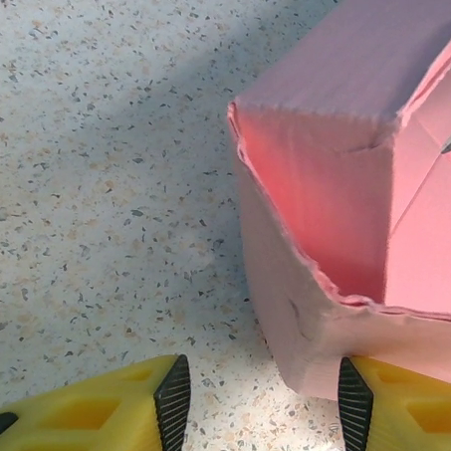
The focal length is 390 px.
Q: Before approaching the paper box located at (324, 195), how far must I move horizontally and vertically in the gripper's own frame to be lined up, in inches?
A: Right 0.5 inches, up 1.7 inches.
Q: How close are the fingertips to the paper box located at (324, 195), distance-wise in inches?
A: 1.8 inches.
